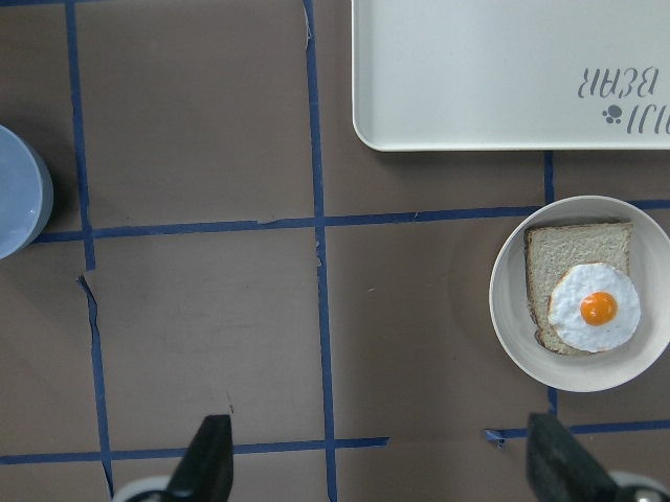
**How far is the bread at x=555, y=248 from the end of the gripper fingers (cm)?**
39.0 centimetres

